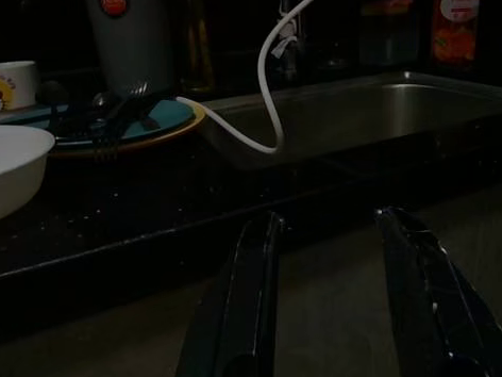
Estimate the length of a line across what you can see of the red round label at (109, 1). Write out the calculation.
Real size ≈ 3.9 cm
Endpoints: (99, 1), (127, 1)
Size in the image = 127 - 99 = 28 px
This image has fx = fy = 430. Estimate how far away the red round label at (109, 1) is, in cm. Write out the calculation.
Distance = focal length · real size / size in the image = 430 · 3.9 / 28 = 59.9 cm
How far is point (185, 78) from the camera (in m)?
0.765
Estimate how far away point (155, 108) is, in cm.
55.9
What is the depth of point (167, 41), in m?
0.684
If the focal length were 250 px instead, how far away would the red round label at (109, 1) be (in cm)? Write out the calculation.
Distance = focal length · real size / size in the image = 250 · 3.9 / 28 = 34.8 cm
